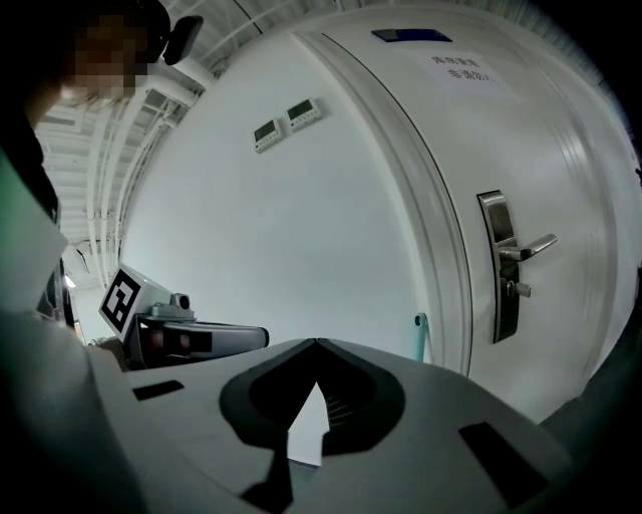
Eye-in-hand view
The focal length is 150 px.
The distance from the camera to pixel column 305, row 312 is 0.341 meters.
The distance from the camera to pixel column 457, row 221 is 0.230 meters.
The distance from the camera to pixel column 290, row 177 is 0.325 meters.
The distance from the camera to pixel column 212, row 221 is 0.414 meters.
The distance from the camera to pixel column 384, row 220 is 0.276 meters.
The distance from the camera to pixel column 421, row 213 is 0.232 meters.
